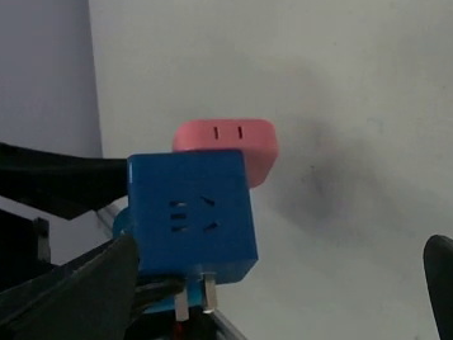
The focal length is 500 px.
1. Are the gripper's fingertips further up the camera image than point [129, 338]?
yes
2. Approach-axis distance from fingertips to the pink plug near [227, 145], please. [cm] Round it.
10
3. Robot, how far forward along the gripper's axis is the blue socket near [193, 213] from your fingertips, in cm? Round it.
6
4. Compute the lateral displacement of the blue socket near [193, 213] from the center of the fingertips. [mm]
left by 43
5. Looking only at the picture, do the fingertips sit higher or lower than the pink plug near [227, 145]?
lower
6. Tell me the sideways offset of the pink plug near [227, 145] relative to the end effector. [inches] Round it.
left by 1
